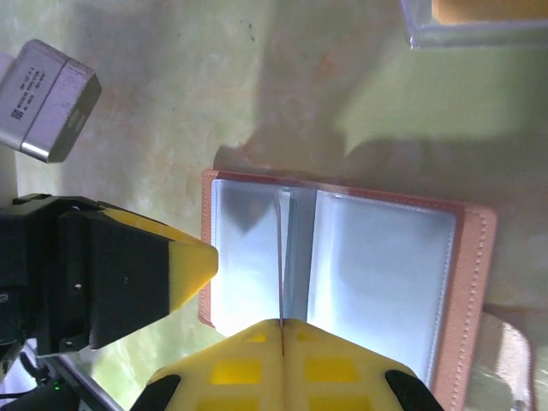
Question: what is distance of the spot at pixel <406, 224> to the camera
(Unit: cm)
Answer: 13.3 centimeters

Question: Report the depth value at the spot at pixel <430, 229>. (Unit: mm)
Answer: 128 millimeters

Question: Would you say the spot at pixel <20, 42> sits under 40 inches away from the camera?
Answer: Yes

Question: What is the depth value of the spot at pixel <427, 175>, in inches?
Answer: 5.4 inches

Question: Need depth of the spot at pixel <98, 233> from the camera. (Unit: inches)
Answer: 5.5 inches

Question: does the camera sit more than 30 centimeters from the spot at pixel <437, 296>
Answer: No

